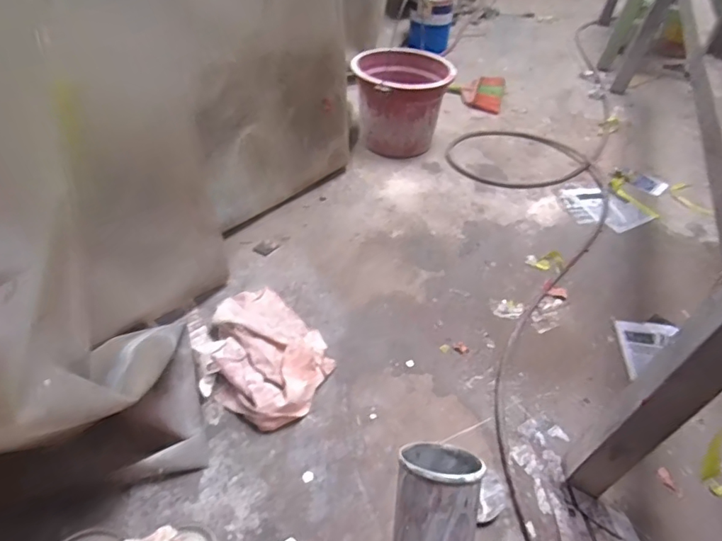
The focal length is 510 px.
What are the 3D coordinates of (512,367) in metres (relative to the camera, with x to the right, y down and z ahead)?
(0.277, 0.177, 0.937)

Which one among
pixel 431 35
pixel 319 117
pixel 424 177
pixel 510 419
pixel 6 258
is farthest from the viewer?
pixel 431 35

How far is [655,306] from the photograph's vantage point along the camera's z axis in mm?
1046

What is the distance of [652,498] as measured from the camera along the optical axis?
75.2 cm

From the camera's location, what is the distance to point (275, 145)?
45.97 inches

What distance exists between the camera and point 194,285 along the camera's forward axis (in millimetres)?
975

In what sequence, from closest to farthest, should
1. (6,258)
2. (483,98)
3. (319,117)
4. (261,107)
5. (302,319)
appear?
(6,258) < (302,319) < (261,107) < (319,117) < (483,98)

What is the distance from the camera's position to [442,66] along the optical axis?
150.5cm

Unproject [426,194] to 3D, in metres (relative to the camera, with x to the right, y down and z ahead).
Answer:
(0.173, -0.202, 1.358)

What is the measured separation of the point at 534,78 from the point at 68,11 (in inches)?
70.31

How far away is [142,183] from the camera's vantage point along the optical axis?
853 mm

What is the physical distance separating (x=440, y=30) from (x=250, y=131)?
1491mm

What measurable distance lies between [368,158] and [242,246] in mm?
534

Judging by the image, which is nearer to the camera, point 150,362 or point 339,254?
point 150,362

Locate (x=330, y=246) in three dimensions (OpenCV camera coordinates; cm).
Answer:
(-6.9, -5.5, 116.0)

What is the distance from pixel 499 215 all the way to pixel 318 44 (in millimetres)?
597

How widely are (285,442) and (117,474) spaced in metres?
0.239

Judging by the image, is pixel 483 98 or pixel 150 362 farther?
pixel 483 98

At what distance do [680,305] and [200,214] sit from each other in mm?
975

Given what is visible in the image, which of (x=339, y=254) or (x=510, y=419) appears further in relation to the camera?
(x=339, y=254)

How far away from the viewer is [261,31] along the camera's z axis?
1013mm

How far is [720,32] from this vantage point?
3.484ft

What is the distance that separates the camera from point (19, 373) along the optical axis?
0.391 metres
